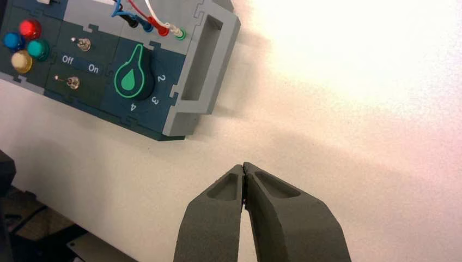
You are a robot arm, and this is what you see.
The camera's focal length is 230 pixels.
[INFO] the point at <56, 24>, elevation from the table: 8.6 centimetres.
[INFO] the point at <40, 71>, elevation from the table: 8.6 centimetres.
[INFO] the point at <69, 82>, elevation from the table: 9.0 centimetres.
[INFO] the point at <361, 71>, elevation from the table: 0.0 centimetres.
